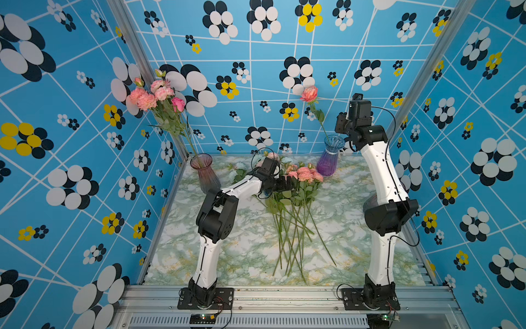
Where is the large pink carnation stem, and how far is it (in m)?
(142, 99), 0.745 m
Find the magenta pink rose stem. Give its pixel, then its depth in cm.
(178, 104), 79.8 cm
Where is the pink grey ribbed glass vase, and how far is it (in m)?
(210, 184), 0.992 m
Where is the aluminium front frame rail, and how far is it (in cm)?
(151, 307), 74.6 cm
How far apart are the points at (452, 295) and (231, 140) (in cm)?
120.5
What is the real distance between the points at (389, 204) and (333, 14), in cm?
70.1
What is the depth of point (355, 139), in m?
0.622
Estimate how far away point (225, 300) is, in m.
0.746
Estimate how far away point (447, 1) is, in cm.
70.0
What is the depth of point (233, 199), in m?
0.565
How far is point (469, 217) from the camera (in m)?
0.701
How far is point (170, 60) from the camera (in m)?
0.858
